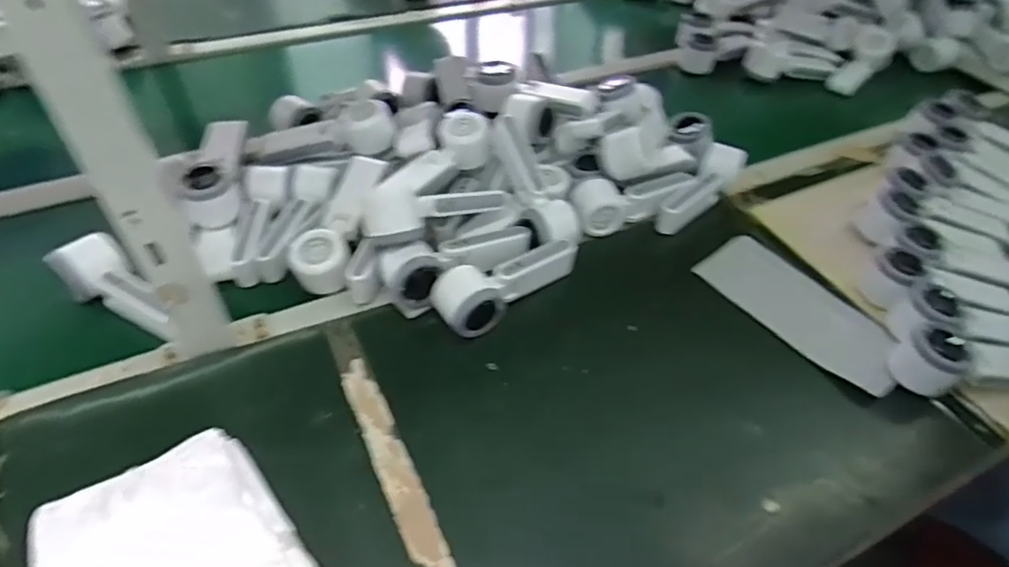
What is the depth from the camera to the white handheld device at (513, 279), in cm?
61.8
